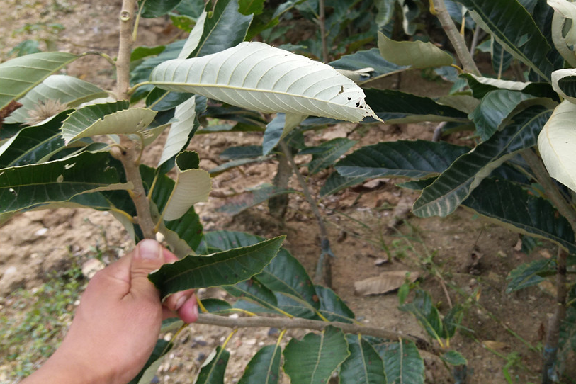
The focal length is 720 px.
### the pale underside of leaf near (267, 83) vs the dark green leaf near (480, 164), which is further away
The dark green leaf is the farther one.

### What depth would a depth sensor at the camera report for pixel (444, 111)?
Pixel (444, 111) sits about 0.657 m away.

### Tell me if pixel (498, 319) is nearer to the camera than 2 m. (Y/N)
Y

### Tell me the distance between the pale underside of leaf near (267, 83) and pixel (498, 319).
About 0.551 m, straight-line.

